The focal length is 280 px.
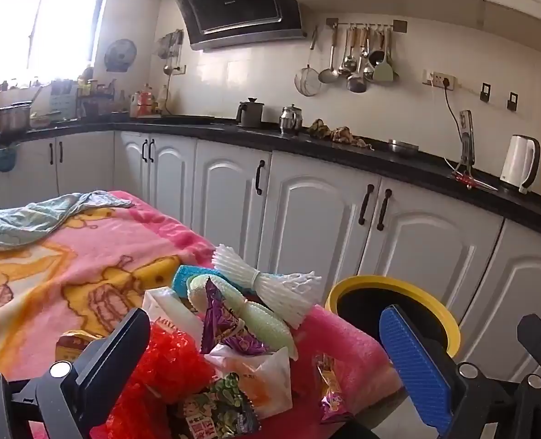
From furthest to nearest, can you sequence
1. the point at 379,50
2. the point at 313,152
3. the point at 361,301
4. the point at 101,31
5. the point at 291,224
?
the point at 101,31, the point at 379,50, the point at 291,224, the point at 313,152, the point at 361,301

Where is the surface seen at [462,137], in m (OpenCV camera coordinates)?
(0.592, -0.259, 0.695)

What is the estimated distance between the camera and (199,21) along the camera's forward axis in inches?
60.77

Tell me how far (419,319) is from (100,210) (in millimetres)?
787

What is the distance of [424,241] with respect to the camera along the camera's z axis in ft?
2.442

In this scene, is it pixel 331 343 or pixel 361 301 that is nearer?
pixel 331 343

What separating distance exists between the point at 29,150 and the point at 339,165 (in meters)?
1.624

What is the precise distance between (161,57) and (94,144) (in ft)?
3.495

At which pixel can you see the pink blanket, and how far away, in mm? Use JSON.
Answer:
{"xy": [32, 311], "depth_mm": 255}

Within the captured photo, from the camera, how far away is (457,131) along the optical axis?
104.0cm

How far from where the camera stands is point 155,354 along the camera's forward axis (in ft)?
0.566

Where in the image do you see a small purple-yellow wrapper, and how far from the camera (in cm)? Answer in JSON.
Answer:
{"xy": [330, 388], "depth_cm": 23.0}

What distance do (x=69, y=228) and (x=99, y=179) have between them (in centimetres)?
133.3

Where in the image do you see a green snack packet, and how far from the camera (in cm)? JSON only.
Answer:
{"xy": [215, 411], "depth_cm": 17.6}

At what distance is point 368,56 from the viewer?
45.14 inches

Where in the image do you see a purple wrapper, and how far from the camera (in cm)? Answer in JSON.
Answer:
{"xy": [224, 324], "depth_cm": 22.5}

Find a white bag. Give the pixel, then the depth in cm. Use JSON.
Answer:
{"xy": [266, 379], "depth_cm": 18.7}

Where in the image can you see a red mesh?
[165,366]

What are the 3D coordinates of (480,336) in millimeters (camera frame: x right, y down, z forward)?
(686, 364, 663)

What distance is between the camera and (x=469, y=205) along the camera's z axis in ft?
2.107

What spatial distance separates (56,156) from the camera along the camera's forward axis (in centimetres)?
129.7

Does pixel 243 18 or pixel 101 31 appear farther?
pixel 101 31

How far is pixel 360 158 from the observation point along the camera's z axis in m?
0.798
